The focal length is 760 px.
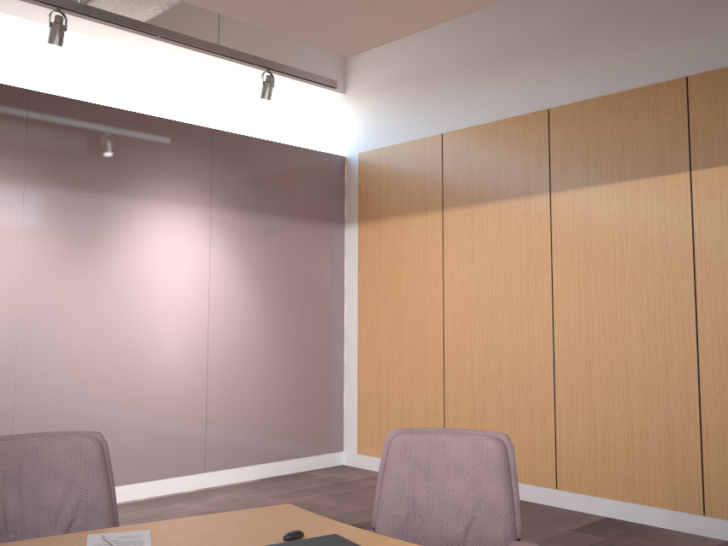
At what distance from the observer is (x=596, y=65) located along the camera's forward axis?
5.62 metres

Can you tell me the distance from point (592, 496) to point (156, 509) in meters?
3.16

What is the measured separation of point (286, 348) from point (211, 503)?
1.66m

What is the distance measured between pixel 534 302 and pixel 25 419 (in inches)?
151

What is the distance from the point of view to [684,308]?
507cm

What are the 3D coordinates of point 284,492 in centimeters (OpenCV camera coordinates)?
(-64, 177, 617)

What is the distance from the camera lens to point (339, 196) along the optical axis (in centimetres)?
753

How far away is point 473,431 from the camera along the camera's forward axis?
2.87 meters

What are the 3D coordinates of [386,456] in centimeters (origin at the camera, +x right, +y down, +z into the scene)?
(9, 69, 288)

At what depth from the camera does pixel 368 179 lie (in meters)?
7.33

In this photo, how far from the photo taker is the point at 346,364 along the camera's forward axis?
7.44m

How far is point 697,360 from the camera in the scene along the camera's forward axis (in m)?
5.00

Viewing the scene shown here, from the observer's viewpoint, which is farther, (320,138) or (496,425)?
(320,138)

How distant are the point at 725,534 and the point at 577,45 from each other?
3573 mm

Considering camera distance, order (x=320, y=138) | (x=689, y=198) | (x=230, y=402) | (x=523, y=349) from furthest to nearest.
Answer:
(x=320, y=138) → (x=230, y=402) → (x=523, y=349) → (x=689, y=198)

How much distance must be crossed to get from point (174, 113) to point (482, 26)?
2.78m

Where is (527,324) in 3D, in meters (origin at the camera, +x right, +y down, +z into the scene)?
(1.28, 0.40, 5.95)

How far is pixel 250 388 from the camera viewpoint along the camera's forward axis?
6.68 metres

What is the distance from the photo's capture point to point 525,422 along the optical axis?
233 inches

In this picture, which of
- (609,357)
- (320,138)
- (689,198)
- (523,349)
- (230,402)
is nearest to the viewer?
(689,198)

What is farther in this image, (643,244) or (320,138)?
(320,138)

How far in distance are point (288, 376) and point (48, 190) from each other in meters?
2.67

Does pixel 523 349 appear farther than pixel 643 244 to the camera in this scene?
Yes
